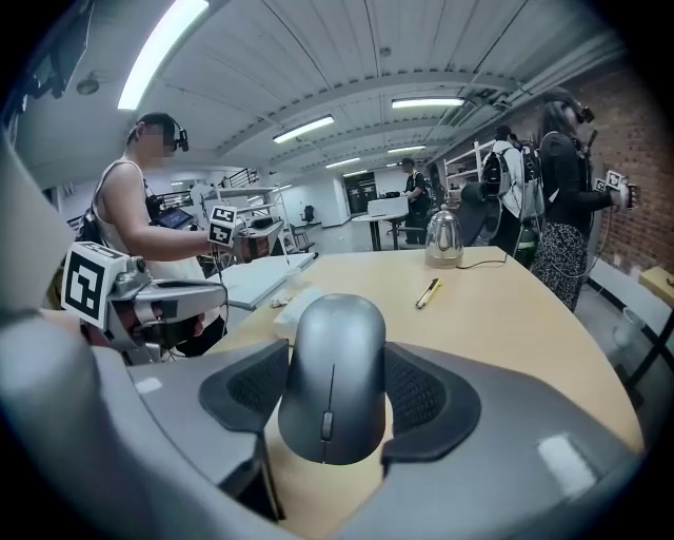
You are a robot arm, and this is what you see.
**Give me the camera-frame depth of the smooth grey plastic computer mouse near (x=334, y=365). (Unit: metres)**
Approximately 0.080 m.

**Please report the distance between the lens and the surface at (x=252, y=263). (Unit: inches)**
Approximately 48.2 in.

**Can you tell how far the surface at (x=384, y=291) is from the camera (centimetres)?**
Approximately 51.0 cm.

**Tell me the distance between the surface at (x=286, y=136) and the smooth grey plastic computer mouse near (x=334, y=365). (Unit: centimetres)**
Approximately 343.4 cm.

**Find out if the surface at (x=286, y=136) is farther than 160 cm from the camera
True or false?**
True.

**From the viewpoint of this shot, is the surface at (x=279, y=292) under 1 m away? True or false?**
True.

